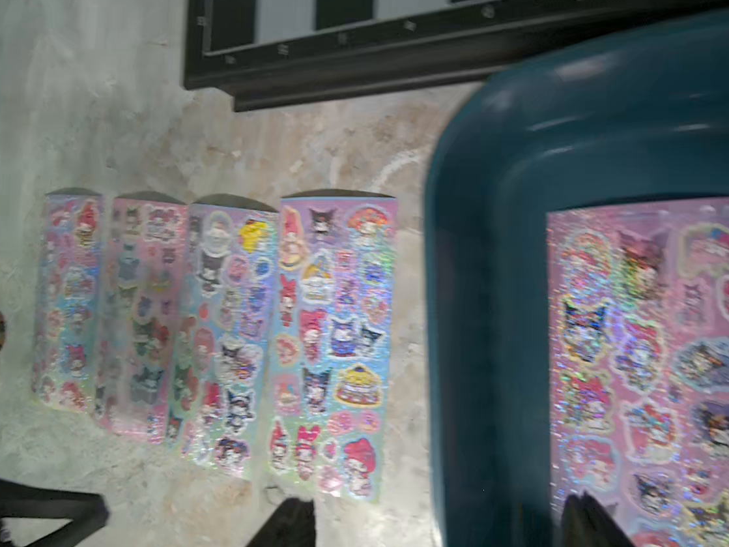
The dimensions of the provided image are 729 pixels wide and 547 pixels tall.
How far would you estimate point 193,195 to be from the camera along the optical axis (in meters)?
0.33

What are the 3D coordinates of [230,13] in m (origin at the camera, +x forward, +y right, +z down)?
(0.261, -0.073, -0.137)

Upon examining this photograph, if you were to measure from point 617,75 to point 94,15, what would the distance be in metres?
0.41

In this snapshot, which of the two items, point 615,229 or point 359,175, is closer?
point 615,229

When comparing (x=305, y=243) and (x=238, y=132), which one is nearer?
(x=305, y=243)

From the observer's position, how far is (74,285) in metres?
0.40

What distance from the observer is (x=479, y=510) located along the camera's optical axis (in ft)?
0.64

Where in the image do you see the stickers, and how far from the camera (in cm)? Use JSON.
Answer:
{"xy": [660, 383], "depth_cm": 18.6}

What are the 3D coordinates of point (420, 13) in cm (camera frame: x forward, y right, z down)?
(20.5, 2.8, -11.5)

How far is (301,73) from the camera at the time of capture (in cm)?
26.0

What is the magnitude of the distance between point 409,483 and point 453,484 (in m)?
0.08

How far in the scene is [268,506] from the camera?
0.30 metres

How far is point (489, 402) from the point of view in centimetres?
21.6

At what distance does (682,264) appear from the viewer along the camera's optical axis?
0.18 meters

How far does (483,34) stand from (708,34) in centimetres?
9.2

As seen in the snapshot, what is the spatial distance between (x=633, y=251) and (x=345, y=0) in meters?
0.18

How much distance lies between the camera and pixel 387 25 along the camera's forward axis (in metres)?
0.21

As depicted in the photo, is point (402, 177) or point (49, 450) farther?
point (49, 450)
